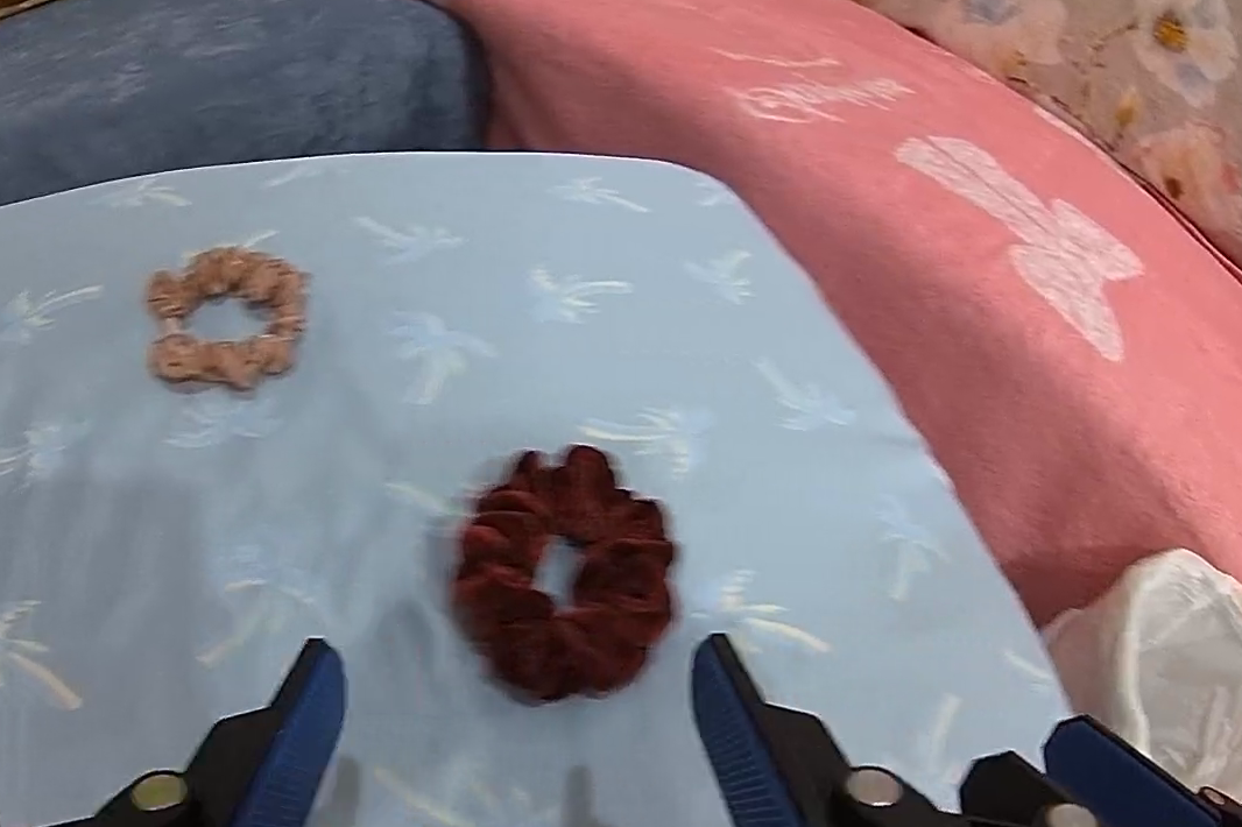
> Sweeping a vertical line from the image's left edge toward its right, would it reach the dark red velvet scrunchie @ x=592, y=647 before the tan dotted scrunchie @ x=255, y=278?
no
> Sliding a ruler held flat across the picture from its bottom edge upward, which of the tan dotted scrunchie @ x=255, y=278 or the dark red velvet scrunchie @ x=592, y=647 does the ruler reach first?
the dark red velvet scrunchie
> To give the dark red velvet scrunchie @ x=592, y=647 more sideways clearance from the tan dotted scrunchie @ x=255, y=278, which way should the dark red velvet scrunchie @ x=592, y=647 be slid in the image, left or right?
right
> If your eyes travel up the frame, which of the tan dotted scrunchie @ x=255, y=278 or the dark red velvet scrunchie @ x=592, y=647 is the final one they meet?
the tan dotted scrunchie
